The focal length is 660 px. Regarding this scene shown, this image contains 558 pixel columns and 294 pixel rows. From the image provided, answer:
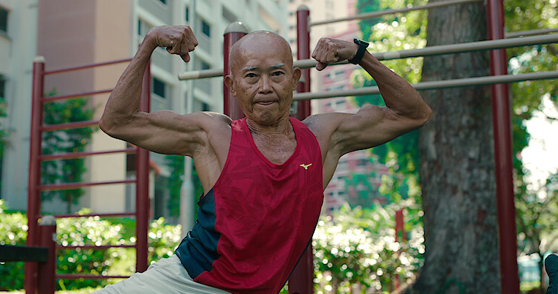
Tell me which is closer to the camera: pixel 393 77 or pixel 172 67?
pixel 393 77

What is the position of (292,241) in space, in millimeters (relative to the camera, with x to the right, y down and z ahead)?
(41, 297, 2048)

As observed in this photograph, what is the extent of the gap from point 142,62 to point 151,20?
20.8 meters

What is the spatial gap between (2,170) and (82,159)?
7.31 ft

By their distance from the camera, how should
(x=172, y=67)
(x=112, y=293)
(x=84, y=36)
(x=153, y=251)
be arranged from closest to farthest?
(x=112, y=293) → (x=153, y=251) → (x=84, y=36) → (x=172, y=67)

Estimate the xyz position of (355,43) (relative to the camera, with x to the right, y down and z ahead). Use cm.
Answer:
(25, -34, 219)

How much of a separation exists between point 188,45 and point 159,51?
66.3 ft

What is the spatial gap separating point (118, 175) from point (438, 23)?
1531 cm

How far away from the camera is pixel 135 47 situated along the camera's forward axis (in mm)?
20107

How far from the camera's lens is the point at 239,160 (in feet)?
6.72

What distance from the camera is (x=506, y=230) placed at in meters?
3.51

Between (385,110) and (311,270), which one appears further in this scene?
(311,270)

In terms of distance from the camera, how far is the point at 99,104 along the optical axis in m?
18.5

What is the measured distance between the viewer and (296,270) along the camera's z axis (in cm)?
315

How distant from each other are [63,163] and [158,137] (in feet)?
52.4

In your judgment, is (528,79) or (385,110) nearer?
(385,110)

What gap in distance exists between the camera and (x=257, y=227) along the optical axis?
6.54ft

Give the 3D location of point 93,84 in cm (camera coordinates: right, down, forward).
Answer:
(-532, -179, 1862)

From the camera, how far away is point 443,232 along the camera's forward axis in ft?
16.7

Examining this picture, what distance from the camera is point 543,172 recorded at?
35.6ft

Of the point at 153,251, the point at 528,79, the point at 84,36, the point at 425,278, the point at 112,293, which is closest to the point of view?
the point at 112,293

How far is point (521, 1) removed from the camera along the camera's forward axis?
9.54 m

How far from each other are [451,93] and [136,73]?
3.64m
